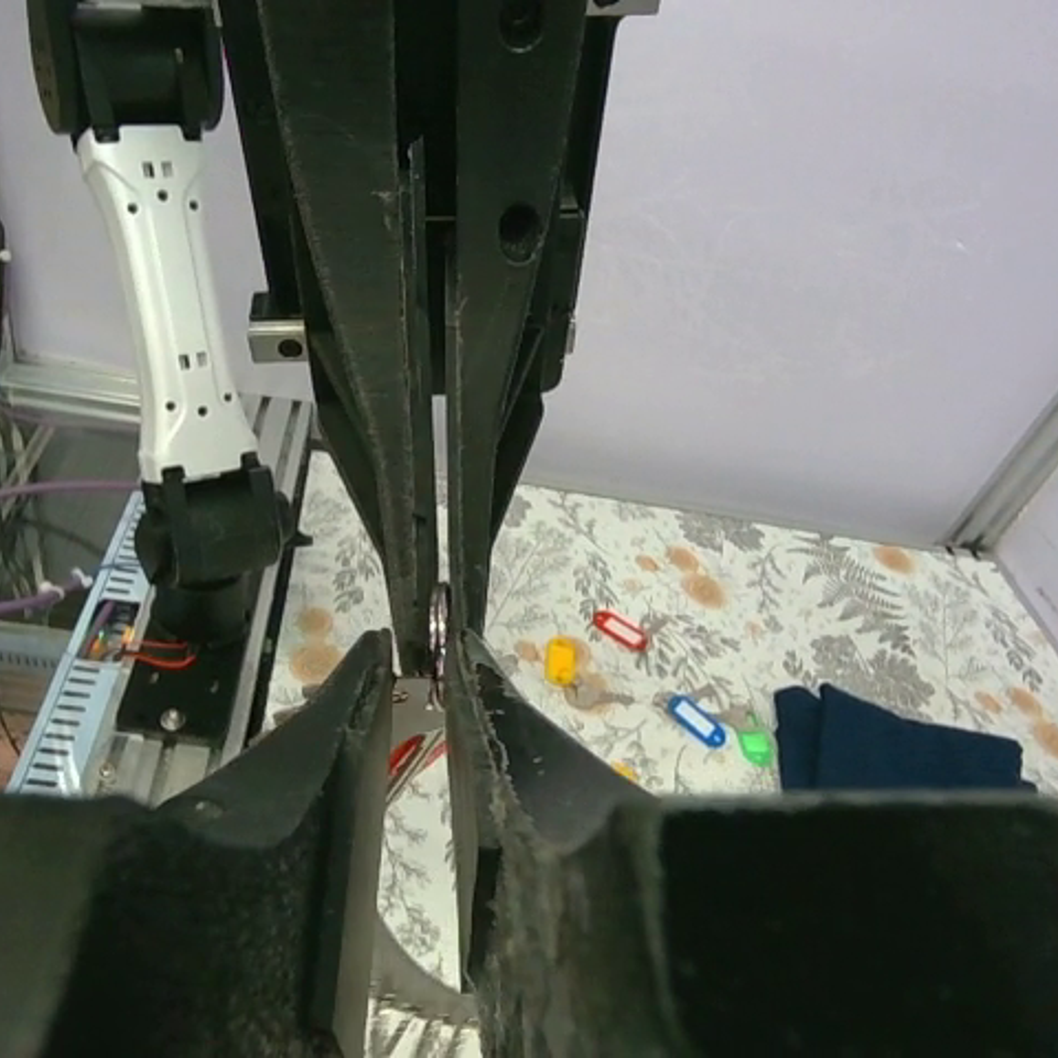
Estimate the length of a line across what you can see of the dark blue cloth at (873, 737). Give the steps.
True span ≈ 16.6 cm
Edges: (776, 737), (1001, 737)
Span in pixels = 1001 - 776 = 225 px
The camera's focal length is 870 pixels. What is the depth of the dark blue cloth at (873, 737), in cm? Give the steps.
Depth = focal length * true span / span in pixels = 870 * 16.6 / 225 = 64.2 cm
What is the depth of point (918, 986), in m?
0.030
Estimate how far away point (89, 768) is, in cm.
52.4
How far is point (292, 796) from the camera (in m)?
0.078
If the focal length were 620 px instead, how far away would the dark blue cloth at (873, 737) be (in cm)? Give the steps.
Depth = focal length * true span / span in pixels = 620 * 16.6 / 225 = 45.7 cm
